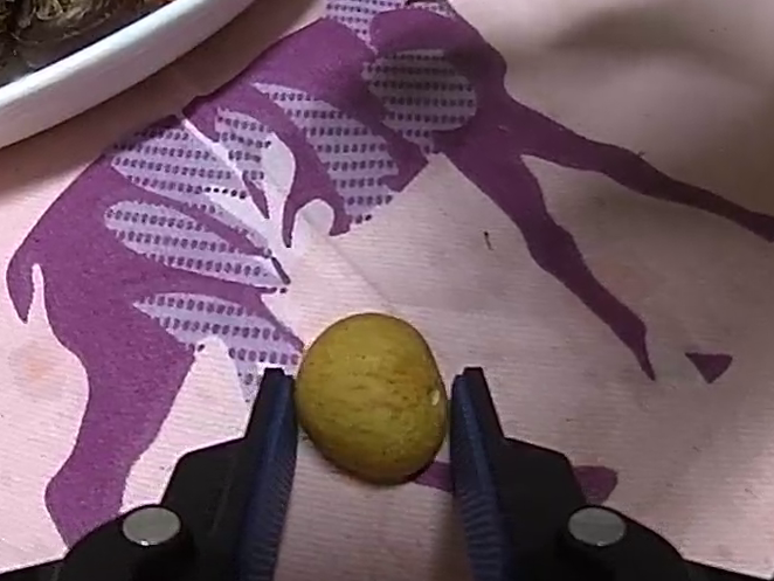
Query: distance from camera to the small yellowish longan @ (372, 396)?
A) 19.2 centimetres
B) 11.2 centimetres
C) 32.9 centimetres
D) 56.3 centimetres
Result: B
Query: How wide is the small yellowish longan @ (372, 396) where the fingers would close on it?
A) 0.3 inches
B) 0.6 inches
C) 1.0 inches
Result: C
